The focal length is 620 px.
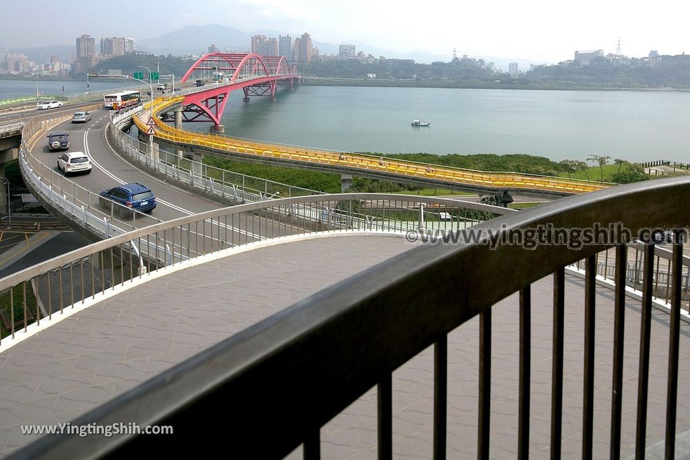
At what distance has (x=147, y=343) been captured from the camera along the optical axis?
448 cm

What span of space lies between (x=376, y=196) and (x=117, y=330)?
4.05 metres

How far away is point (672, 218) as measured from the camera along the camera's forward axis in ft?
4.17

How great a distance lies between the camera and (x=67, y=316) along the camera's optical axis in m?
4.93

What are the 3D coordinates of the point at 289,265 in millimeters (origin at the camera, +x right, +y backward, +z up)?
(-564, -6336, -362)

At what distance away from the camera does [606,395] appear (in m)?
3.70

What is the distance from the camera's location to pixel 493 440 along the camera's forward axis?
3.25 m

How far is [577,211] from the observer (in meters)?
1.02

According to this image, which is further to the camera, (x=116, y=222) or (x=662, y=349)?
(x=116, y=222)

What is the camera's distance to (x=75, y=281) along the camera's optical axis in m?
18.7

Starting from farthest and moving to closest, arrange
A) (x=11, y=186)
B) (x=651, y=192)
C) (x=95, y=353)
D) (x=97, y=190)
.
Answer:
(x=11, y=186) > (x=97, y=190) > (x=95, y=353) > (x=651, y=192)

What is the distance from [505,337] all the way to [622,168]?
32.2 meters

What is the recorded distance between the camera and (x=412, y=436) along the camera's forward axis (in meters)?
3.26

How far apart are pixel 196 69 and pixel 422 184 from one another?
4615 centimetres

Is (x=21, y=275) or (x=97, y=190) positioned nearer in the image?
(x=21, y=275)

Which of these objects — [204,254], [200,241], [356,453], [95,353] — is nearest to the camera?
[356,453]

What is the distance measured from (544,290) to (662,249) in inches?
60.8

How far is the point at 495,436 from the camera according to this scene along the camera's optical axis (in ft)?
10.7

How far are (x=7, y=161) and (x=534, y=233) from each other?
34.3 metres

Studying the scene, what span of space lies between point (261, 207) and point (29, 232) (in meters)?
22.3

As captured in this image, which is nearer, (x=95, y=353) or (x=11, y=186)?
(x=95, y=353)

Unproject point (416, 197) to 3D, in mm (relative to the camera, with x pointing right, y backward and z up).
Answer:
(865, -7598, 393)

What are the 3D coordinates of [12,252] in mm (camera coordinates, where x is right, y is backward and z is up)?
(-11920, -22391, -797)
